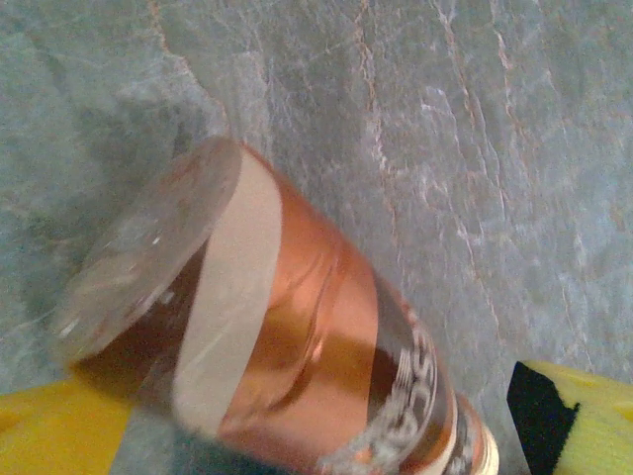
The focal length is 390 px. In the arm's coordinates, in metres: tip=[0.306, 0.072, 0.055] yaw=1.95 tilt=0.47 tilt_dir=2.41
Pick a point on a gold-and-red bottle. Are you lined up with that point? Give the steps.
Gold-and-red bottle: at (223, 309)
Going straight down, the gripper lands at: (316, 382)
Offset right in the picture ≈ -0.023 m
Offset up in the picture ≈ 0.032 m
Picture right, in the arm's axes = (cos(yaw), sin(yaw)) = (cos(1.95), sin(1.95)) = (-0.370, 0.929)
Picture up, in the arm's axes = (-sin(yaw), cos(yaw)) = (-0.929, -0.370)
Move = offset right · picture right + offset up · picture up = -0.023 · (-0.370, 0.929) + 0.032 · (-0.929, -0.370) = (-0.021, -0.033) m
Goal = tip + move = (0.306, 0.072) + (-0.021, -0.033) = (0.285, 0.039) m
Distance to move = √((-0.021)² + (-0.033)²) = 0.039 m
Lined up (within 0.02 m)? 0.039 ≥ 0.02, so no
